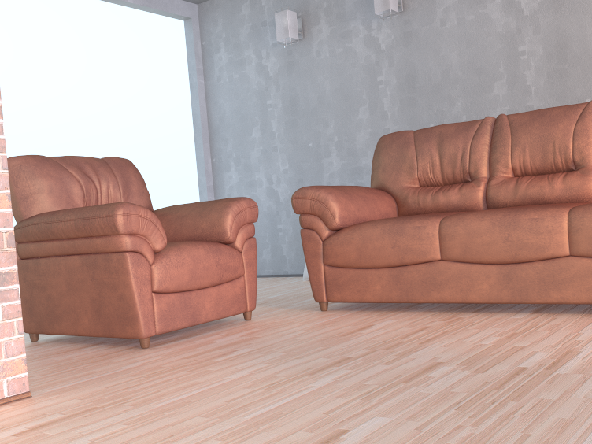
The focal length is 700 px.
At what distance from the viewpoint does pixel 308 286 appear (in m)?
4.96

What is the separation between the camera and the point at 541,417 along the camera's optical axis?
1.60 metres

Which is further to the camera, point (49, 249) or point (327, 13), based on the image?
point (327, 13)

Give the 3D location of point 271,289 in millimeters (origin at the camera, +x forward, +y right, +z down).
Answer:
(4951, -171, 479)

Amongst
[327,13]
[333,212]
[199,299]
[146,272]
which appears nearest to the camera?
[146,272]

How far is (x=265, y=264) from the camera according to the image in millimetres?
6003

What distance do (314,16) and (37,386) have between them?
4.03m

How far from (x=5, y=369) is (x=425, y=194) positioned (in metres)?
2.47

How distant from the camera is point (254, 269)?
11.6 ft

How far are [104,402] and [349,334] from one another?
3.77 feet

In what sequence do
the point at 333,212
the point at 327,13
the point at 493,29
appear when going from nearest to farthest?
the point at 333,212
the point at 493,29
the point at 327,13

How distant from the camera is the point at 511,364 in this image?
7.02 feet

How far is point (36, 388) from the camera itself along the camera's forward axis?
7.60ft

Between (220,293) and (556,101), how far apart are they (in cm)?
264

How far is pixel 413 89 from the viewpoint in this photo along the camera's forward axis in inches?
202

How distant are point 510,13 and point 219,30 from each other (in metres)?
2.57

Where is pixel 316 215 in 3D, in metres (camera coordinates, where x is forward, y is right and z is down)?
(3.58, 0.11, -0.03)

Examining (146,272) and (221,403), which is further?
(146,272)

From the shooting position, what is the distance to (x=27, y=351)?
3.10 meters

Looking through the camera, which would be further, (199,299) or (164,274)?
(199,299)

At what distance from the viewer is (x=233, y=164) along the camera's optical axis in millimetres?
6145

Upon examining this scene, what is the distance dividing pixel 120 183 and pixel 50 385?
1530mm

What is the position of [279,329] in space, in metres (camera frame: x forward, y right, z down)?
(3.15, -0.07, 0.49)
